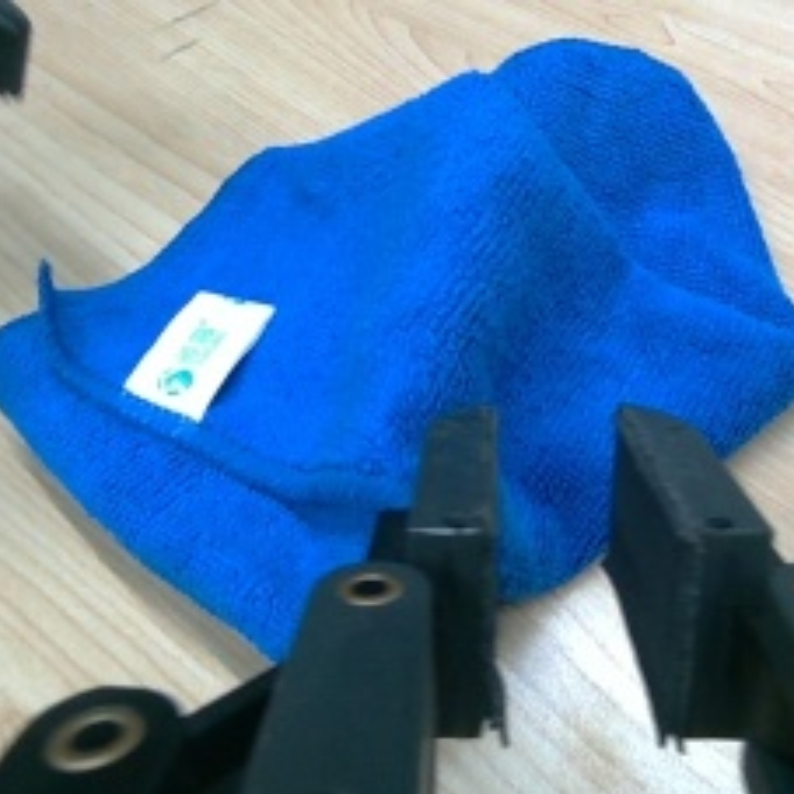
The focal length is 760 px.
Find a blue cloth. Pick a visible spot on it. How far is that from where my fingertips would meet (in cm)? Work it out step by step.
Where the fingertips would meet: at (548, 463), depth ≈ 11.2 cm
Blue cloth: at (449, 330), depth ≈ 14.2 cm
Forward = object depth − fingertip depth = 14.2 − 11.2 = 3.0 cm
Right of the fingertips ≈ -1.6 cm
Down from the fingertips ≈ -2.3 cm
Total distance = √(forward² + right² + down²) = √(3.0² + (-1.6)² + (-2.3)²) = 4.1 cm
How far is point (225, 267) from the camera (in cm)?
19.3
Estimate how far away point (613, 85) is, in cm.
19.6
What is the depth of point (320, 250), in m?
0.182
